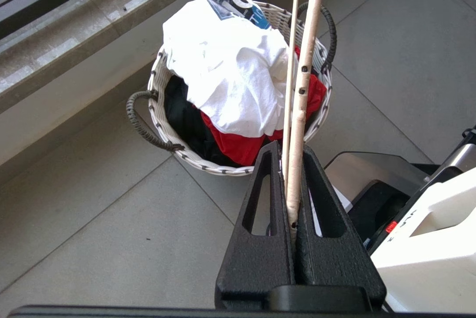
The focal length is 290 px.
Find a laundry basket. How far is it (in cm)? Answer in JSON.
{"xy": [168, 141], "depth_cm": 52.6}
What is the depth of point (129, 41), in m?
0.72
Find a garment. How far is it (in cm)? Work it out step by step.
Location: (225, 54)
Endpoints: (219, 131), (226, 18)
Size in pixels = √((226 - 219)² + (131 - 18)²) = 113 px
Actual size ≈ 18.2 cm
Depth = focal length × actual size / size in pixels = 290 × 18.2 / 113 = 46.7 cm
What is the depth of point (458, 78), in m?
0.99
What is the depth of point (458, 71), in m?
1.00
